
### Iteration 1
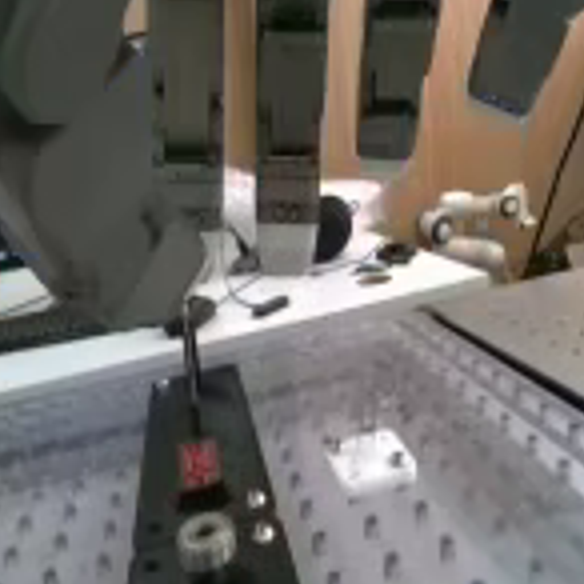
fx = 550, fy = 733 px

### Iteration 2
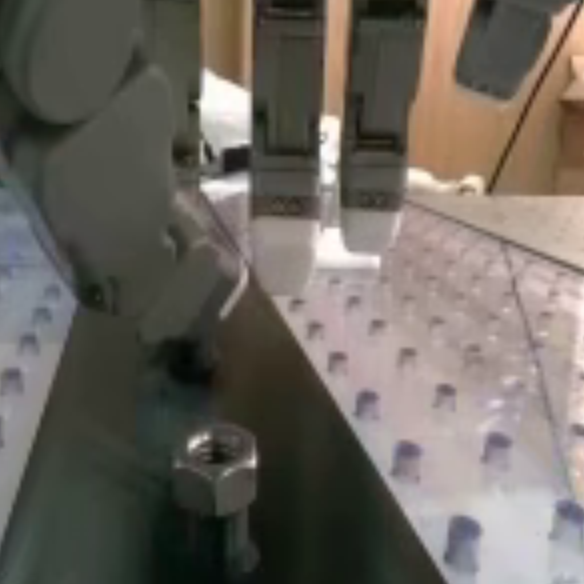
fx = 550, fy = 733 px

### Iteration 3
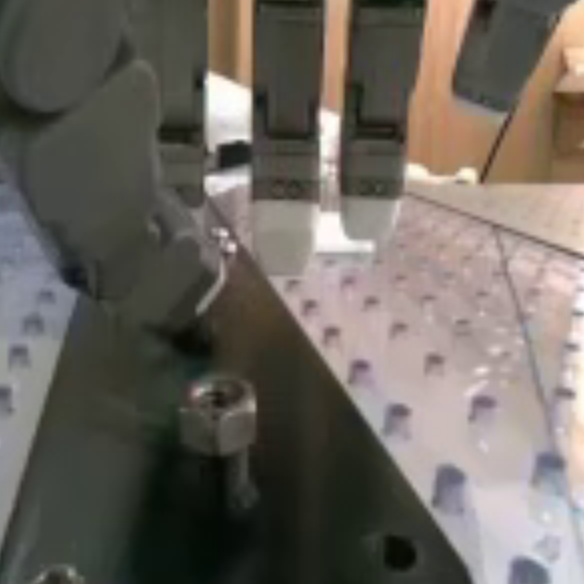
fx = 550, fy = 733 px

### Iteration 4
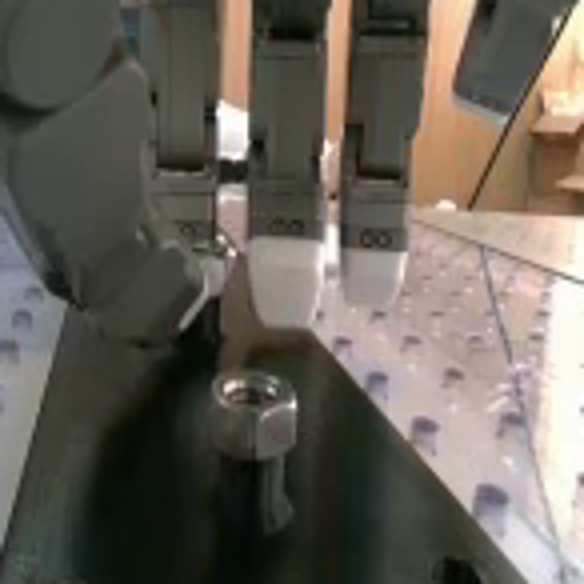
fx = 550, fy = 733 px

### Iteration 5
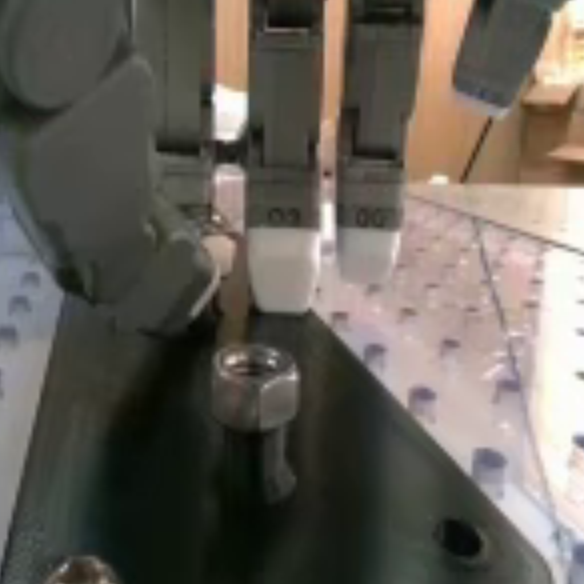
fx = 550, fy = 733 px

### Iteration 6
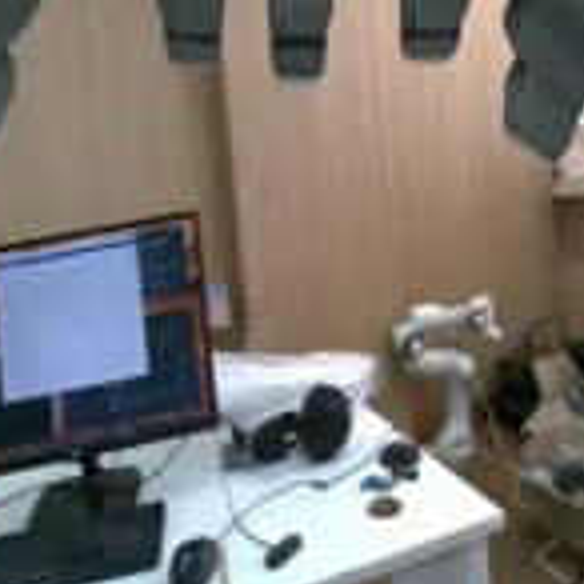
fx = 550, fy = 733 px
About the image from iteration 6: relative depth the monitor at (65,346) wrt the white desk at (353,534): 16.5 cm
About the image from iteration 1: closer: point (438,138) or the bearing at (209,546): the bearing at (209,546)
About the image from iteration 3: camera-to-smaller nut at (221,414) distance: 8.9 cm
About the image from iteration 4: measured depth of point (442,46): 296.1 cm
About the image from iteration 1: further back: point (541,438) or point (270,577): point (541,438)
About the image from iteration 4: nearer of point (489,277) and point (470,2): point (489,277)
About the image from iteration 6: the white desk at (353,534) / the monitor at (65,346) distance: 58.4 cm
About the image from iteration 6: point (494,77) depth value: 305.7 cm
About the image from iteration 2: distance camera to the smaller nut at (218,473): 8.1 cm
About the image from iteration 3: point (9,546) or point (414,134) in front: point (9,546)
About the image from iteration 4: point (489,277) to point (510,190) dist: 327.3 cm
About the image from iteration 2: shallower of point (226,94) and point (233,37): point (226,94)
